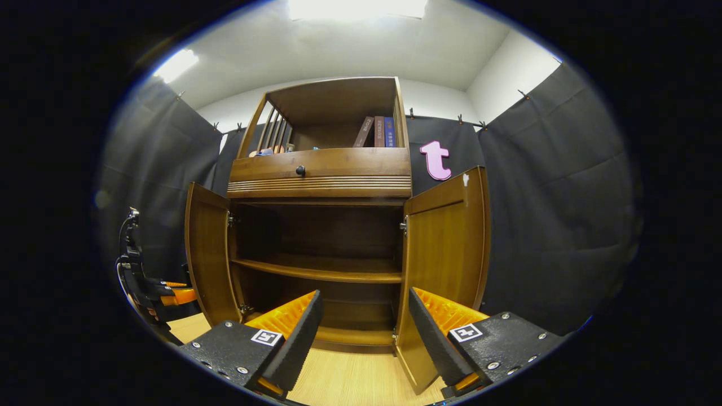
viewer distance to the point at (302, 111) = 30.6 in
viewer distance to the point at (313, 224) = 33.3 in
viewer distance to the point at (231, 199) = 18.0 in
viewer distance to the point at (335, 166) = 17.5 in
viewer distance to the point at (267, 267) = 17.9 in
